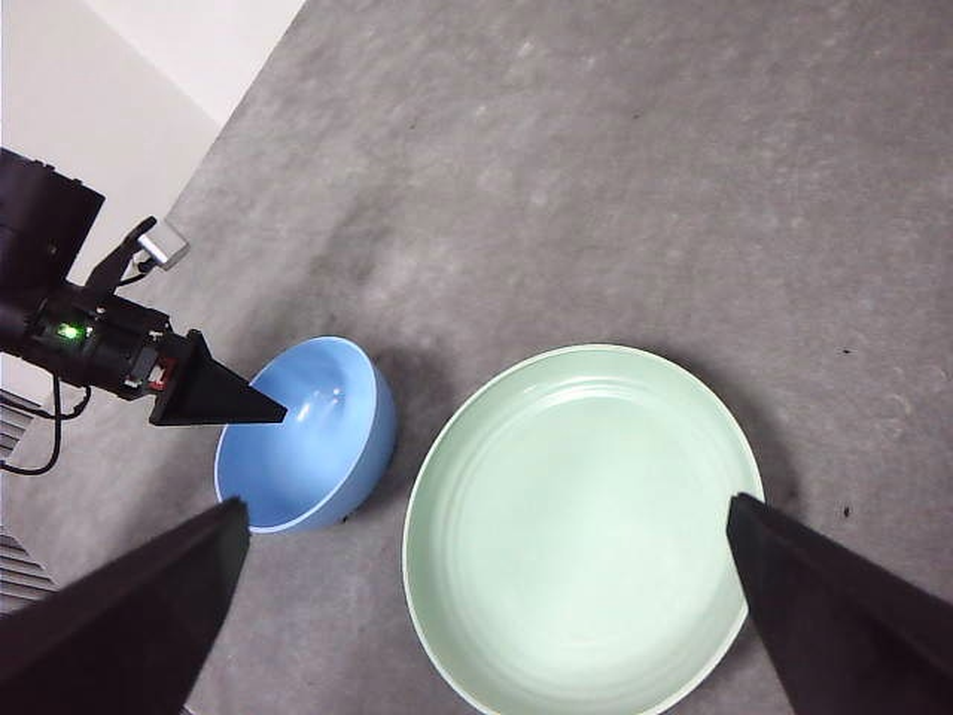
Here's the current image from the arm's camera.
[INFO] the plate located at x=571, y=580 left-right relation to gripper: right
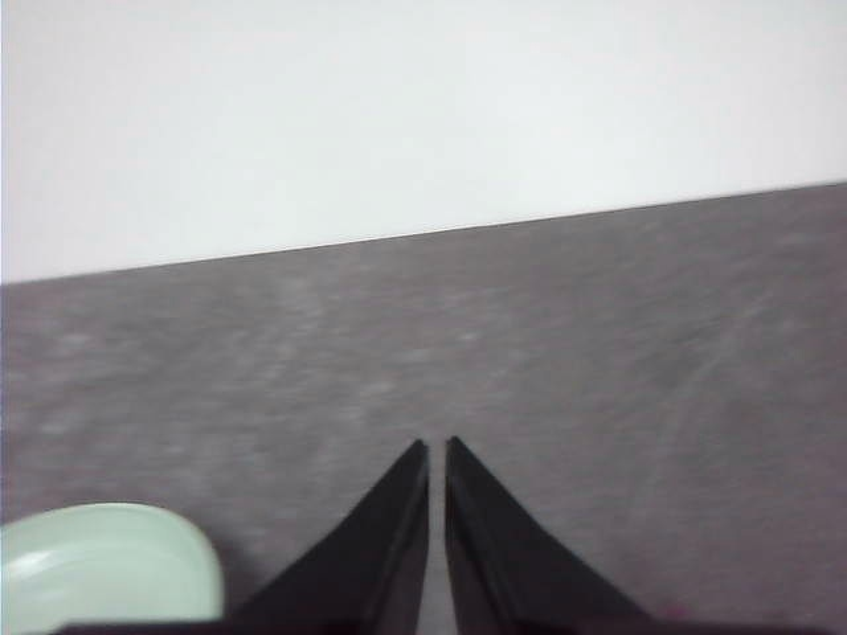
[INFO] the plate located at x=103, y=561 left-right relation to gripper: left
